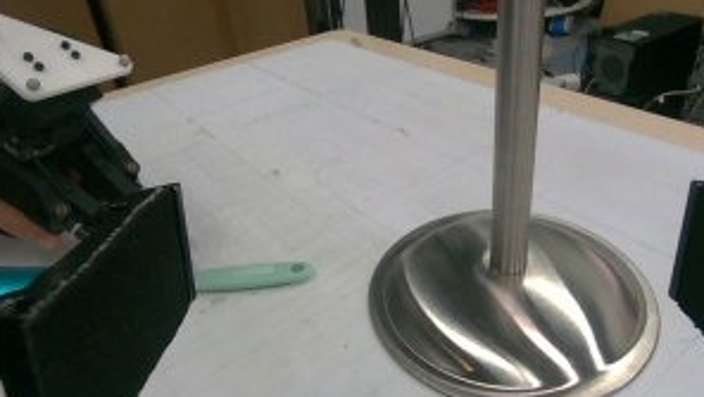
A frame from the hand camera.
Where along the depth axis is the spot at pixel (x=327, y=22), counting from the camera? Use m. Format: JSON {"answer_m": 2.022}
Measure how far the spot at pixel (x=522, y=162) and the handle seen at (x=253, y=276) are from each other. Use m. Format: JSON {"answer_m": 0.163}
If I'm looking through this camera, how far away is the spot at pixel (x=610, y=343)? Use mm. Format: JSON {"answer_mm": 231}
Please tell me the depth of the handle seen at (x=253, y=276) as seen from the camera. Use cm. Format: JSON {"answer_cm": 30.1}
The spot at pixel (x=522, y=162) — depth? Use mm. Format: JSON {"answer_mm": 230}
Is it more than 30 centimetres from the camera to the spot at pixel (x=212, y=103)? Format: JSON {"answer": true}
